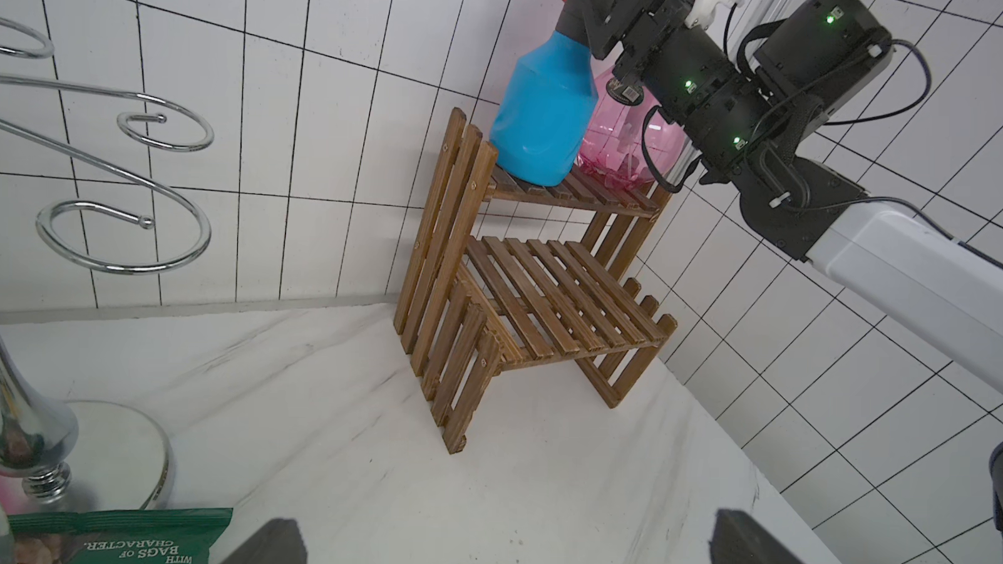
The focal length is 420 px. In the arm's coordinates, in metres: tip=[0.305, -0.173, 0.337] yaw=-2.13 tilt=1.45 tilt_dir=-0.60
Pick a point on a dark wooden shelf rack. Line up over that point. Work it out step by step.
Dark wooden shelf rack: pixel (544, 301)
Where the gripper would land: below the image
Offset right in the image ~ 0.133 m
Offset up in the image ~ 0.363 m
Image right, in the arm's axes = (cos(yaw), sin(yaw)) = (cos(-2.13), sin(-2.13)) = (-0.531, -0.848)
Image up, in the arm's axes = (-sin(yaw), cos(yaw)) = (0.848, -0.531)
Move = offset right * image right + offset up * image up = 0.133 * (-0.531, -0.848) + 0.363 * (0.848, -0.531) = (0.237, -0.306) m
Goal = tip + move = (0.305, -0.173) + (0.237, -0.306) = (0.542, -0.479) m
Distance to move = sqrt(0.237**2 + (-0.306)**2) = 0.387 m
Lined up already (within 0.02 m)? 0.387 >= 0.02, so no
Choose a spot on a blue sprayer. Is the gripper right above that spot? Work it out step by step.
Blue sprayer: pixel (544, 119)
Where the gripper would land: below the image
Offset right in the image ~ 0.048 m
Offset up in the image ~ 0.368 m
Image right, in the arm's axes = (cos(yaw), sin(yaw)) = (cos(-2.13), sin(-2.13)) = (-0.531, -0.848)
Image up, in the arm's axes = (-sin(yaw), cos(yaw)) = (0.848, -0.531)
Move = offset right * image right + offset up * image up = 0.048 * (-0.531, -0.848) + 0.368 * (0.848, -0.531) = (0.287, -0.236) m
Goal = tip + move = (0.305, -0.173) + (0.287, -0.236) = (0.592, -0.409) m
Distance to move = sqrt(0.287**2 + (-0.236)**2) = 0.372 m
Lined up (within 0.02 m)? 0.372 >= 0.02, so no
